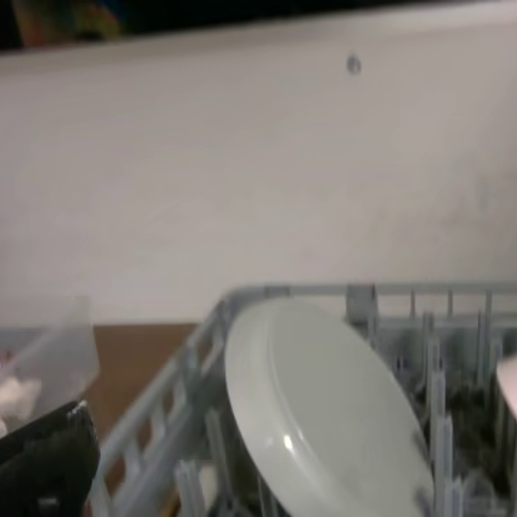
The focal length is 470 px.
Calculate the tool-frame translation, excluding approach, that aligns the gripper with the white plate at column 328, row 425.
right by 0.8 cm / down by 12.8 cm
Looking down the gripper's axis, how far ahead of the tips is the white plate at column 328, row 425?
13.1 cm
